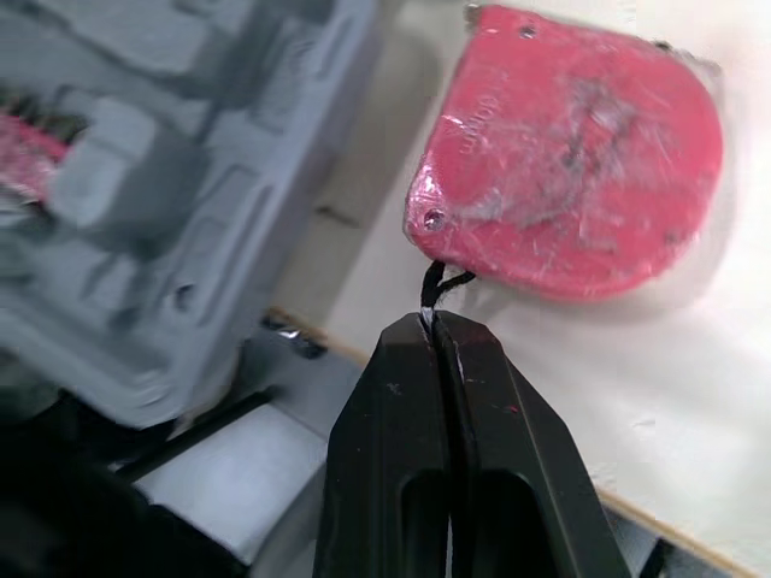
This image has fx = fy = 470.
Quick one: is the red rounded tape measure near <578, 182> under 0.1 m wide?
yes
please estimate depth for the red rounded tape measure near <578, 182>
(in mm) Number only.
92
